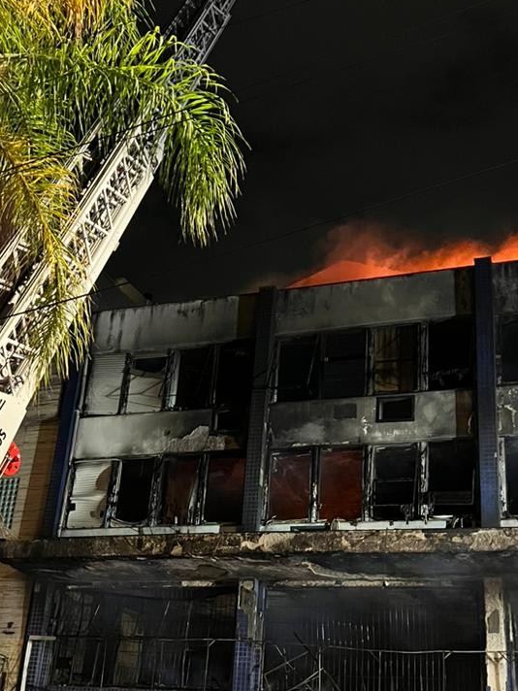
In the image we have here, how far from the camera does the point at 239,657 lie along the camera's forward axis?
17272mm

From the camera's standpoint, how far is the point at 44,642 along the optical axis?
61.8 feet

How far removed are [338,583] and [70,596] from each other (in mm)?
6425

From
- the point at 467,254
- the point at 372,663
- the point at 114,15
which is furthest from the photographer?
the point at 467,254

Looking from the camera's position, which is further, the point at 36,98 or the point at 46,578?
the point at 46,578

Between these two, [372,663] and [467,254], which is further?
[467,254]

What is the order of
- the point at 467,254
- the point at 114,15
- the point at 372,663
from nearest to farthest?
1. the point at 114,15
2. the point at 372,663
3. the point at 467,254

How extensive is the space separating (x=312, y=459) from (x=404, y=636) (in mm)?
4158

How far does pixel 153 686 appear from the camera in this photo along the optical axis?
17.8 m

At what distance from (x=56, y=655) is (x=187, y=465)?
518cm

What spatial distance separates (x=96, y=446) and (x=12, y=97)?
13.4 meters

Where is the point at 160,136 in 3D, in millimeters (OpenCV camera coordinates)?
(-1370, -2862, 12325)

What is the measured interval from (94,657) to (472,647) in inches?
324

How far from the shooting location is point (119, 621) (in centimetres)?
1981

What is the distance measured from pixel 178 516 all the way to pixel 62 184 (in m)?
12.9

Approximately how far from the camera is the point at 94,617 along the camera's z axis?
776 inches

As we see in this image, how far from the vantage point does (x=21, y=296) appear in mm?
10974

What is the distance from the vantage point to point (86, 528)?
1955 cm

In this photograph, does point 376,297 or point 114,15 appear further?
point 376,297

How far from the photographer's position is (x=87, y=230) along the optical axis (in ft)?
42.5

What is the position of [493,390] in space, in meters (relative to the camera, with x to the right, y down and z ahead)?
(4.72, 0.94, 17.98)

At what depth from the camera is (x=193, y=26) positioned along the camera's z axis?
2130 centimetres

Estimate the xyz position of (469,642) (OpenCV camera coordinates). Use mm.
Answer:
(4406, 6239, 18141)
